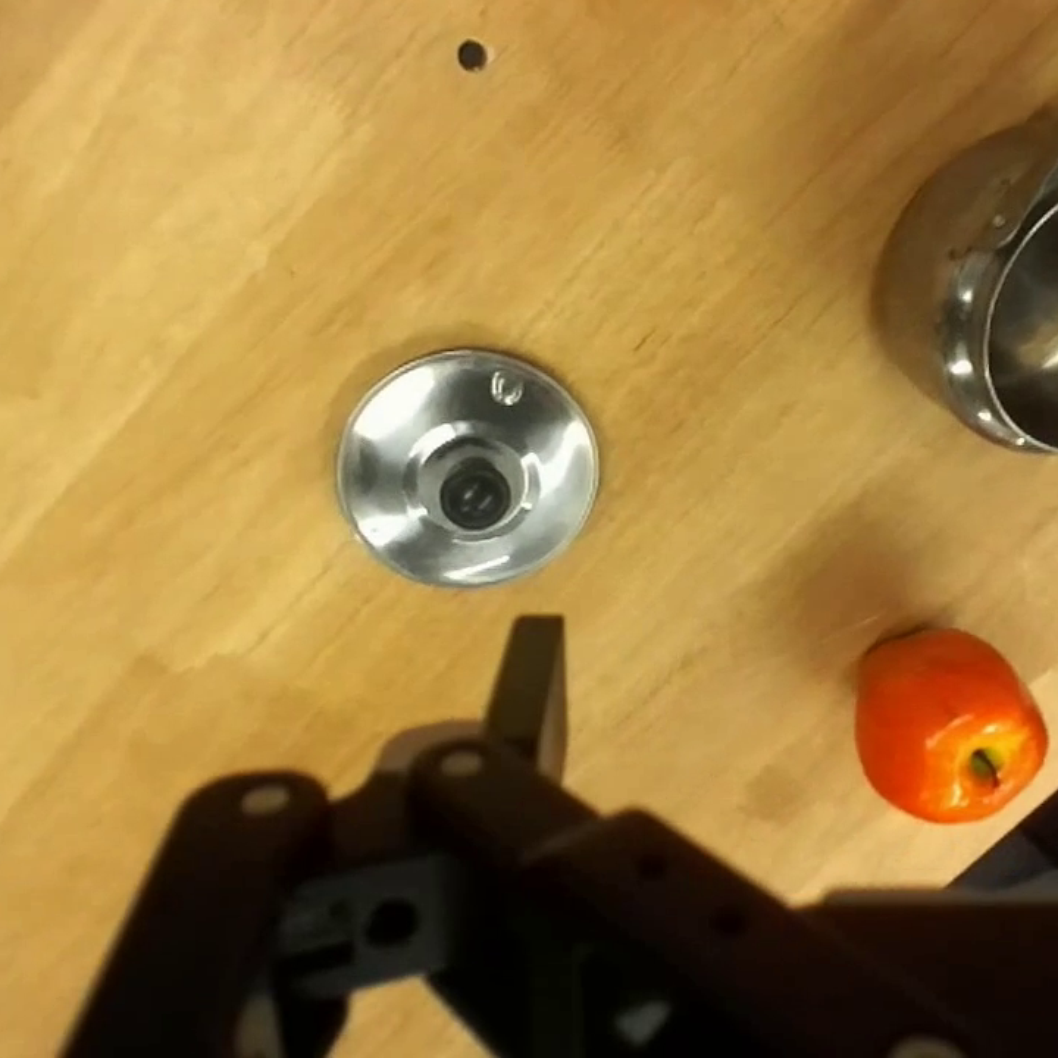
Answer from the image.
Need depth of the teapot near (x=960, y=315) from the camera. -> The teapot near (x=960, y=315) lies at roughly 354mm from the camera.
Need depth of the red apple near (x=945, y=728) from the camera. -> The red apple near (x=945, y=728) lies at roughly 420mm from the camera.
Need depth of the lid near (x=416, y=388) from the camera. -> The lid near (x=416, y=388) lies at roughly 376mm from the camera.
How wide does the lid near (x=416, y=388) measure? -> The lid near (x=416, y=388) has a width of 94mm.
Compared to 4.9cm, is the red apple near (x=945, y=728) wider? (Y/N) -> Y
